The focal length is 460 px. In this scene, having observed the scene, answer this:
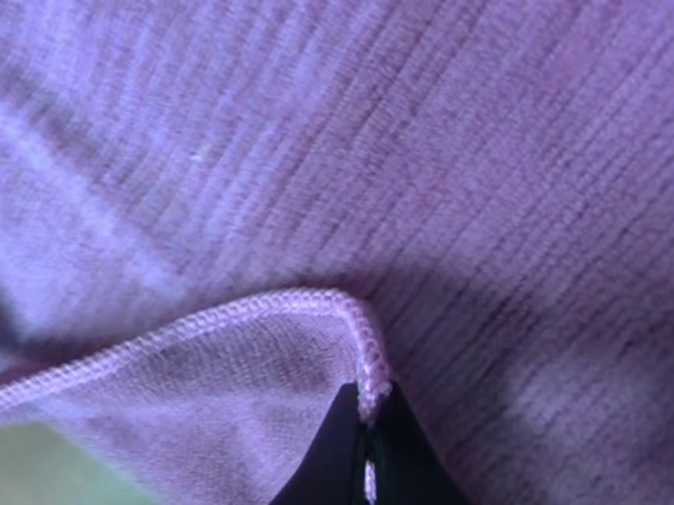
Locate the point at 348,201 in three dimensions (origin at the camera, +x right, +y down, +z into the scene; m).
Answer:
(0.003, -0.011, 0.102)

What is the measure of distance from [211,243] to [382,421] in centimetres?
6.7

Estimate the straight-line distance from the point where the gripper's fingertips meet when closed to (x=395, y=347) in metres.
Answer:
0.018

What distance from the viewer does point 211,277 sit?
12.1cm

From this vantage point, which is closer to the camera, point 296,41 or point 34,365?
point 296,41

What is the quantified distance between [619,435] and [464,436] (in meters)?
0.032

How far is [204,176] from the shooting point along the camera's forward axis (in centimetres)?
11.6

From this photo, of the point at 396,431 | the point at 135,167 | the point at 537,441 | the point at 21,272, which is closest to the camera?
the point at 396,431

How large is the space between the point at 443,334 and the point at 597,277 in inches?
1.30

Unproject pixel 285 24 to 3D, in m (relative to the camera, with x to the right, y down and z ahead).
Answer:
(-0.011, -0.050, 0.100)

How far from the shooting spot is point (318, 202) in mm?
105

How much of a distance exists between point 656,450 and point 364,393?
0.191 ft

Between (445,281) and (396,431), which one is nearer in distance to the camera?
(396,431)

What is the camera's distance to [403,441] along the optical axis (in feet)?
0.219

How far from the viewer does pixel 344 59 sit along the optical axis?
96 millimetres

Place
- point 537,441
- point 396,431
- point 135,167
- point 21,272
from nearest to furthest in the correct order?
1. point 396,431
2. point 537,441
3. point 135,167
4. point 21,272

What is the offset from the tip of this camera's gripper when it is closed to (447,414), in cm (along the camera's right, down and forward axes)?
(2.0, 0.2, 0.7)

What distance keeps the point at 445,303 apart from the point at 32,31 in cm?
13.7

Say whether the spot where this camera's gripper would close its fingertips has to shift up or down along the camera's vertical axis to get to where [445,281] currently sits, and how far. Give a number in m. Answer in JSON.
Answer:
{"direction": "up", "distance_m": 0.028}

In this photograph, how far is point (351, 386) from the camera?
0.293 ft

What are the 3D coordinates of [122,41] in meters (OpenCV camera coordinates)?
(-0.055, -0.055, 0.120)

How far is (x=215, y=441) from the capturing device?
13.4cm

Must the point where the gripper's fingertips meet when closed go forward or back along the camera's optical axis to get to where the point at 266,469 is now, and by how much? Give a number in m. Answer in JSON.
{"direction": "forward", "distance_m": 0.033}

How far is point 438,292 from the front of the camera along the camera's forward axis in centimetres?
9.7

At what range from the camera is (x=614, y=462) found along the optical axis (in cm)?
8.8

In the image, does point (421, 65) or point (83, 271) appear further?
point (83, 271)
